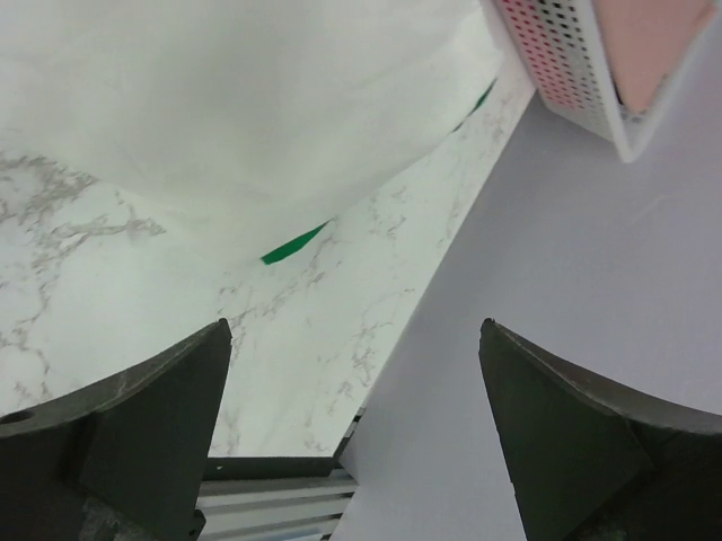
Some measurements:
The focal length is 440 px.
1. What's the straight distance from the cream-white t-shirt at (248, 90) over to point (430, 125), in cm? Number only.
10.7
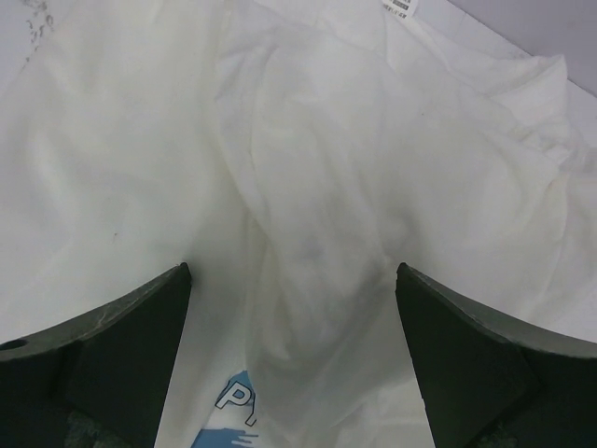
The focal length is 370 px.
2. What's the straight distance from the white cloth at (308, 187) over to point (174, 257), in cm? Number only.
6.3
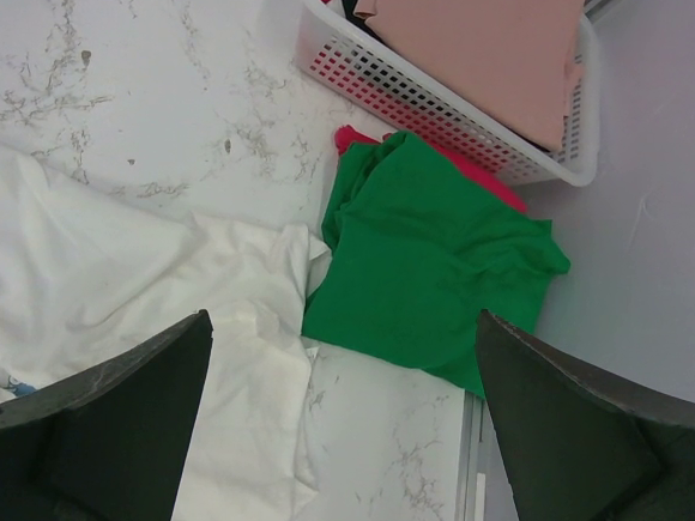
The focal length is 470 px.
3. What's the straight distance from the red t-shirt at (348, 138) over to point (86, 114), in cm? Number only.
22.3
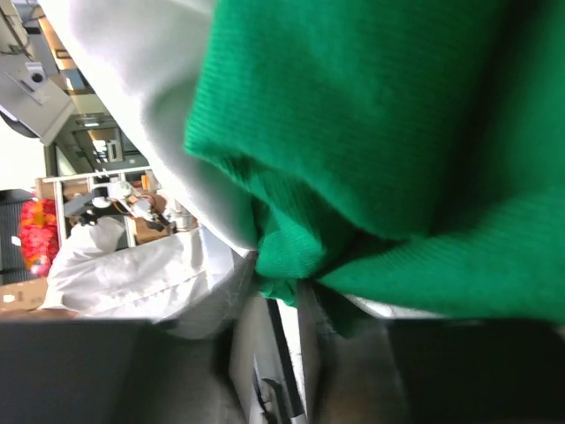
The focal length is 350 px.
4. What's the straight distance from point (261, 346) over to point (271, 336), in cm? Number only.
5.2
